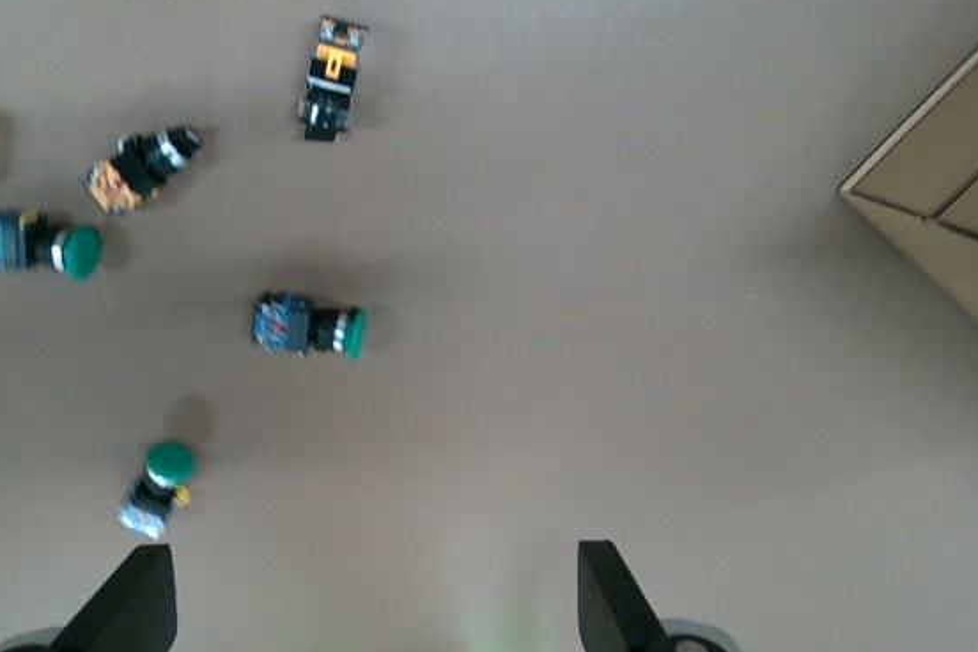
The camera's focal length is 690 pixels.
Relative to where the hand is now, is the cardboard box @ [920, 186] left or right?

Right.

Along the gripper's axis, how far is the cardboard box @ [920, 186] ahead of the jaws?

10.3 in.

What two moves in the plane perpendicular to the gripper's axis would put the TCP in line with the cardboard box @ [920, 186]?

12.5 in right, 4.0 in up.

